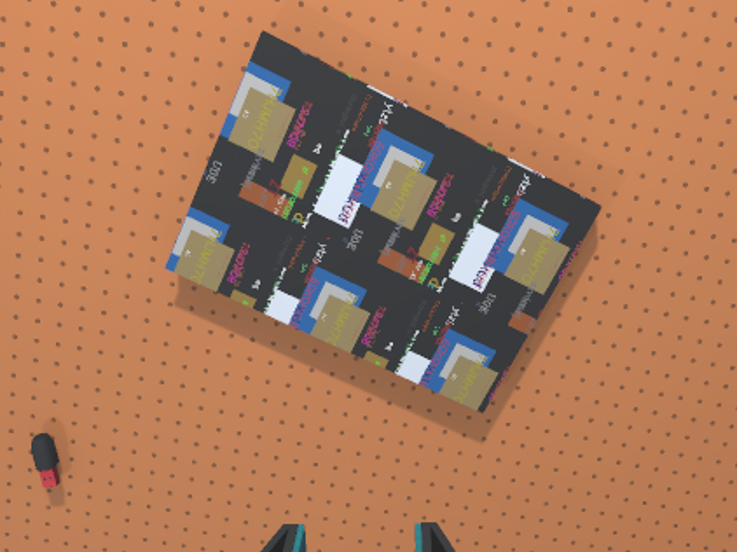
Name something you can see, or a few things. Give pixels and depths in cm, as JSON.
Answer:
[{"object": "book", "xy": [376, 226], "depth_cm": 36.2}, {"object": "plug", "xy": [46, 460], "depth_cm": 40.5}]

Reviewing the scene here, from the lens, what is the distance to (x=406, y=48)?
0.355 metres

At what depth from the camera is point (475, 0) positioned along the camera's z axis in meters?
0.348

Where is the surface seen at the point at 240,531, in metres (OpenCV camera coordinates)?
(-0.078, 0.157, 0.427)

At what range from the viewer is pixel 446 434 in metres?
0.406

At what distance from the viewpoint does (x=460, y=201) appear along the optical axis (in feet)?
1.174

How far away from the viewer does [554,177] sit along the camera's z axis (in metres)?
0.367

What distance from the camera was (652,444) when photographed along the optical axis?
40.3 centimetres

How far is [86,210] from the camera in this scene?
15.00 inches

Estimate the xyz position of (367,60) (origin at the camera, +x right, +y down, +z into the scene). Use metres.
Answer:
(0.000, -0.107, 0.357)

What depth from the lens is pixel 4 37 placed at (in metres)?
0.361
